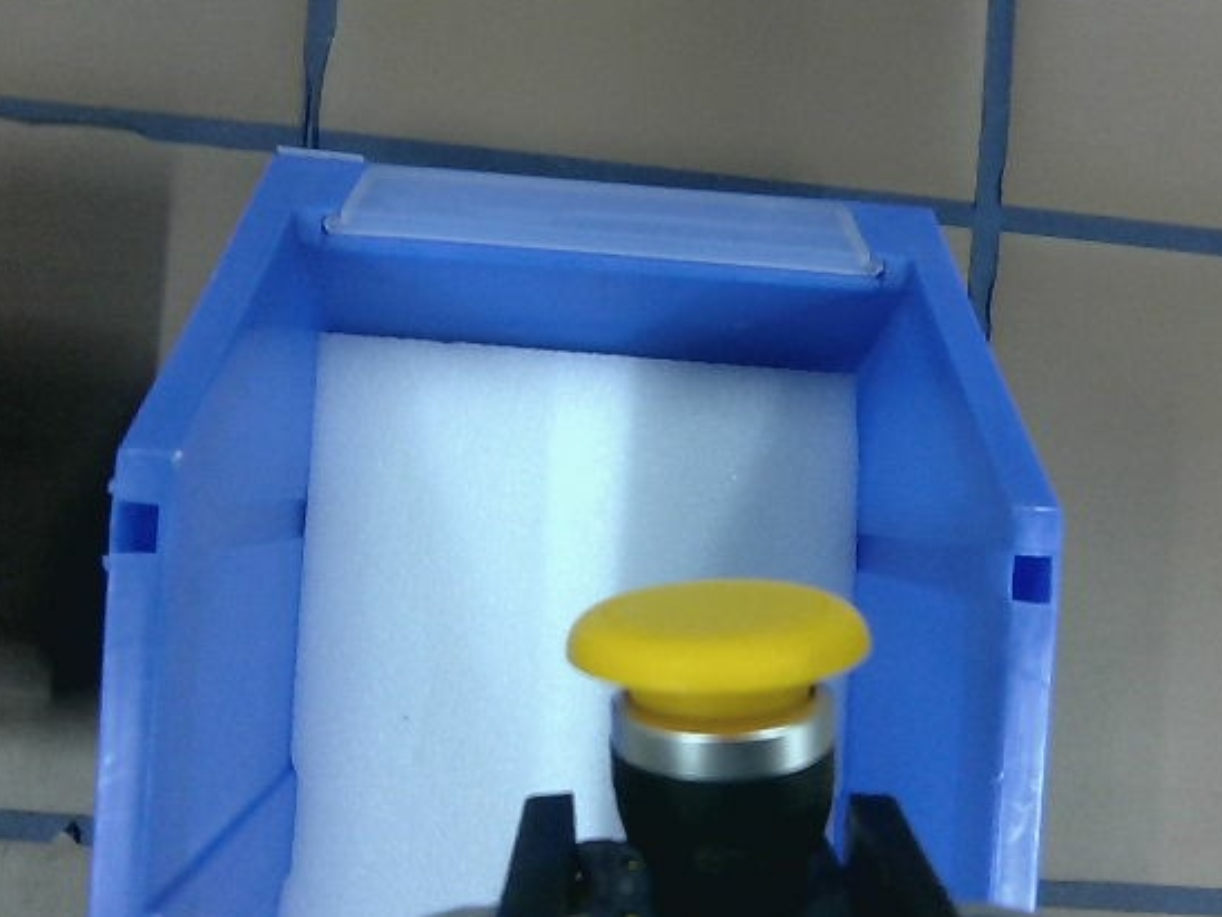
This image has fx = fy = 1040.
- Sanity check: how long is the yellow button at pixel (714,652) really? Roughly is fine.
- 0.04 metres
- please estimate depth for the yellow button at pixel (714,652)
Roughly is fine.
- 0.14 metres
